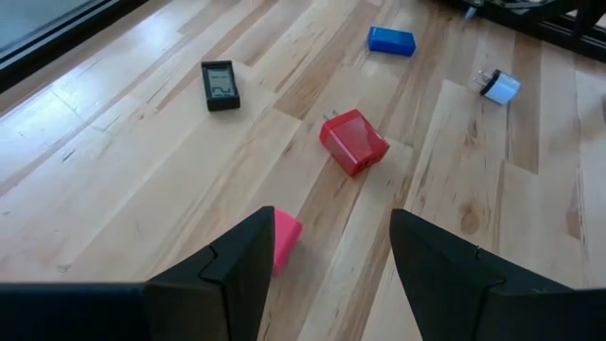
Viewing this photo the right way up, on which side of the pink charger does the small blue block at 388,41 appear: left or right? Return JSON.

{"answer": "right"}

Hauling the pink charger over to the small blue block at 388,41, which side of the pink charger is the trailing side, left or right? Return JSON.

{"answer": "left"}

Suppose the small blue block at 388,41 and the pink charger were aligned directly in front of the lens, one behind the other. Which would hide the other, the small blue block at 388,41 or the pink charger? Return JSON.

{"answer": "the pink charger"}

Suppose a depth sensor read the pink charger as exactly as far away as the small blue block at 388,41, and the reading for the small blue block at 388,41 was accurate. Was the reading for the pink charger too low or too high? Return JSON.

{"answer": "too high"}

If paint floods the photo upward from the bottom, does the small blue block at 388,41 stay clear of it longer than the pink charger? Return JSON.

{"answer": "yes"}

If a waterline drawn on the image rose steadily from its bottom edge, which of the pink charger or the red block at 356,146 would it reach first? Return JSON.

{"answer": "the pink charger"}

